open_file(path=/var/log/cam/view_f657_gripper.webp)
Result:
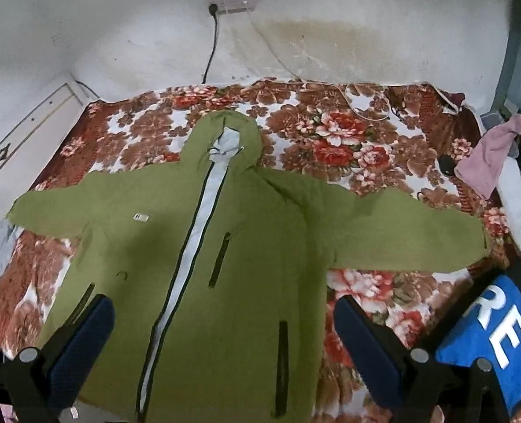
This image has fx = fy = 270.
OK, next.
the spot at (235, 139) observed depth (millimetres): 867
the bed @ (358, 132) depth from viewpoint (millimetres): 901
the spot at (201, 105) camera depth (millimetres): 1059
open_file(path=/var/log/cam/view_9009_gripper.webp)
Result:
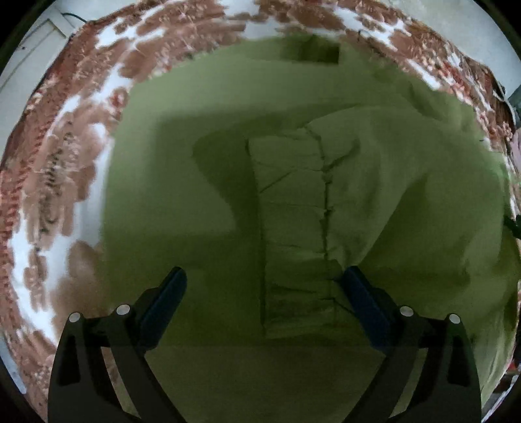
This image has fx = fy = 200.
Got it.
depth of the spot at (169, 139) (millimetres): 143
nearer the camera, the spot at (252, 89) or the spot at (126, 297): spot at (126, 297)
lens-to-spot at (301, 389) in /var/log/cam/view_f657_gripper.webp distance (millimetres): 415
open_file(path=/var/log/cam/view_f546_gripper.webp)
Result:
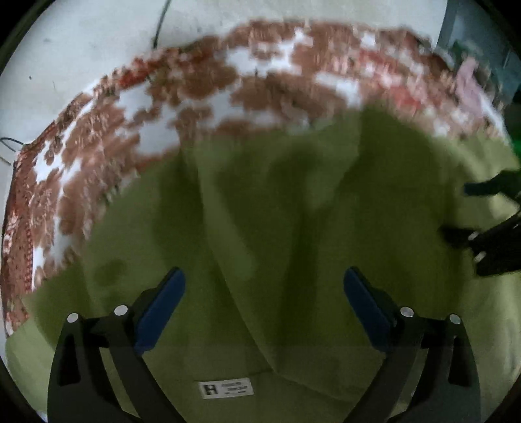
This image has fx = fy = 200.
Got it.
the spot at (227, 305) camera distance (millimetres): 163
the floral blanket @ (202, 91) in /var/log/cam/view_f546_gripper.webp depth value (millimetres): 320
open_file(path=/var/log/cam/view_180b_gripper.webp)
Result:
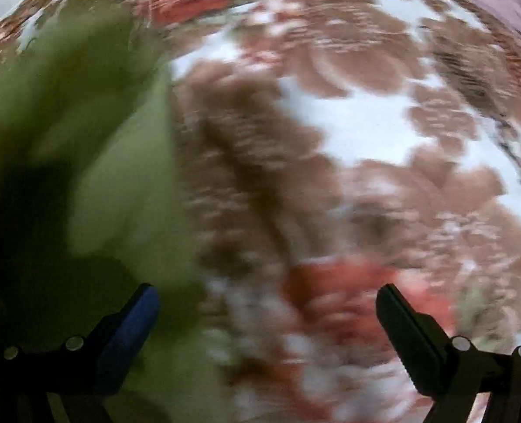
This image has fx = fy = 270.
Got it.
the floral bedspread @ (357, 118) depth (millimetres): 200
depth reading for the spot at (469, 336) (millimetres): 143
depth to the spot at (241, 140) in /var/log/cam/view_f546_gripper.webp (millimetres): 257
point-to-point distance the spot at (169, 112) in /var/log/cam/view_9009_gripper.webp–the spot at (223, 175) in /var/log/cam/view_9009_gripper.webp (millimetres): 89
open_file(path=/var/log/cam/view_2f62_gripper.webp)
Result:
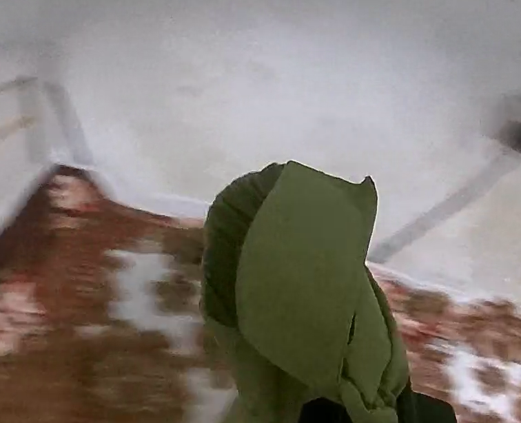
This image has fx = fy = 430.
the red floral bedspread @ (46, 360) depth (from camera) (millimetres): 521
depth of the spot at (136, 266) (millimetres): 703
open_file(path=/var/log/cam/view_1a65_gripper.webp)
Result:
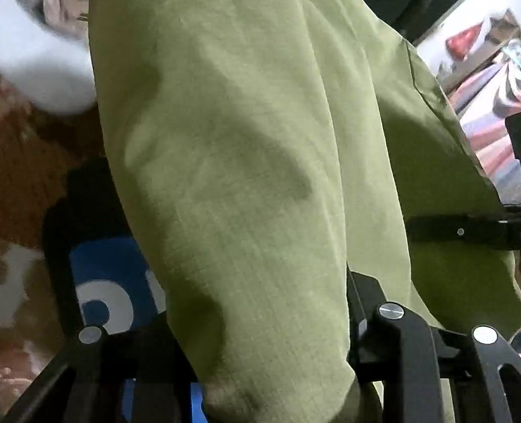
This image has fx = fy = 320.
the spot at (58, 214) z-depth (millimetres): 371
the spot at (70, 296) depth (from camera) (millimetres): 340
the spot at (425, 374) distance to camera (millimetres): 58
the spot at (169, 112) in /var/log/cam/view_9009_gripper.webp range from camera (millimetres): 148
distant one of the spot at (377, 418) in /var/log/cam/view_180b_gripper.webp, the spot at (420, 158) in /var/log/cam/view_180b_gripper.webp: spot at (420, 158) in /var/log/cam/view_180b_gripper.webp
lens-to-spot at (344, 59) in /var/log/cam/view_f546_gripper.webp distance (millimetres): 381
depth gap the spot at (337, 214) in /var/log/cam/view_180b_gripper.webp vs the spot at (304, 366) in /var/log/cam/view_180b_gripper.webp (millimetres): 29
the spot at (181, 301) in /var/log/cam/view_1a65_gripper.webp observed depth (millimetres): 70
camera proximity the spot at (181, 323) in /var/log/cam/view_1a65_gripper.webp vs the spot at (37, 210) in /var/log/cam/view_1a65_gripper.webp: spot at (181, 323) in /var/log/cam/view_1a65_gripper.webp
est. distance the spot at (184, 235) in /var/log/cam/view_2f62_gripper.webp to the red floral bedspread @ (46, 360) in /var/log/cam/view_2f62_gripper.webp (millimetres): 349
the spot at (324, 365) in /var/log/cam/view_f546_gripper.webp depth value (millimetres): 128
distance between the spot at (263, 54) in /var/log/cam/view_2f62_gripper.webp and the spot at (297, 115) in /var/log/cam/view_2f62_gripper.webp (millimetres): 127
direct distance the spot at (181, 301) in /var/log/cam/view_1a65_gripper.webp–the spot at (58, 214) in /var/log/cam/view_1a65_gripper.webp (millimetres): 398
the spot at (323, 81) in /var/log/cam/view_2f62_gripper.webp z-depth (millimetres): 701
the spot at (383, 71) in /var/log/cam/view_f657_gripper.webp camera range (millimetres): 929
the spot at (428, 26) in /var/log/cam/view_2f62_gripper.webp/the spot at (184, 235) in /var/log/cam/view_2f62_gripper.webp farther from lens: spot at (184, 235) in /var/log/cam/view_2f62_gripper.webp
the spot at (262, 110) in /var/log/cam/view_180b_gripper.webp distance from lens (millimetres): 202
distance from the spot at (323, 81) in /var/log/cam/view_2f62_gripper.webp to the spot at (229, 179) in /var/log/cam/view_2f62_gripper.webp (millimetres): 255
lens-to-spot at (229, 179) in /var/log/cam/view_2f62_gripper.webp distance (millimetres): 816
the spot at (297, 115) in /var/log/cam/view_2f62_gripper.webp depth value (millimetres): 738
